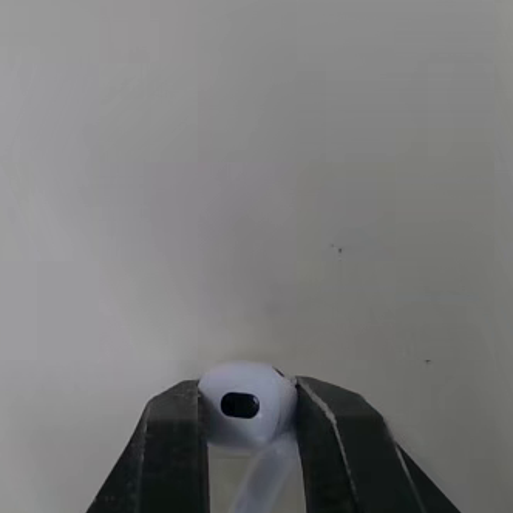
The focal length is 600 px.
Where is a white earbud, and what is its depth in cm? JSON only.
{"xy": [251, 397], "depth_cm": 9.7}
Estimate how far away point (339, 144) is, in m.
0.106
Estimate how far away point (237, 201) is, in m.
0.108
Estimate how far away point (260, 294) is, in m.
0.108
